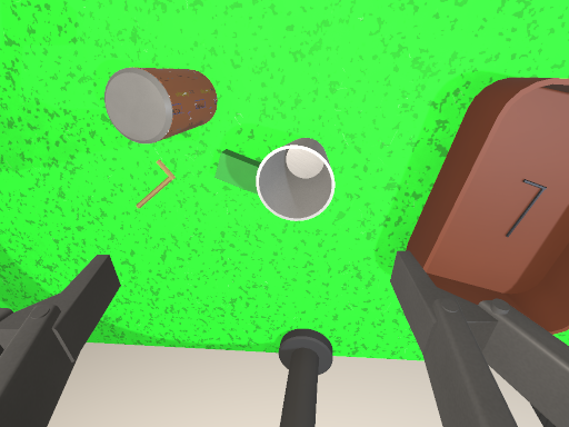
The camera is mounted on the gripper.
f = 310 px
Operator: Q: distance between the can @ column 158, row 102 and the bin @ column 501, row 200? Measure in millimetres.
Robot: 395 millimetres
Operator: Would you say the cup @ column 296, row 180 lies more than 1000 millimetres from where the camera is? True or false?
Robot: false
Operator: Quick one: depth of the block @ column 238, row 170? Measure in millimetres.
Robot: 395 millimetres
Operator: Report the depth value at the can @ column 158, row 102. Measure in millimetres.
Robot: 274 millimetres
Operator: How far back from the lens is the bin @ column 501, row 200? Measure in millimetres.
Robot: 375 millimetres
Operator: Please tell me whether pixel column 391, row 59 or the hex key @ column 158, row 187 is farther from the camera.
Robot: the hex key @ column 158, row 187
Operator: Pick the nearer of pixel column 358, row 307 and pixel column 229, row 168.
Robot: pixel column 229, row 168
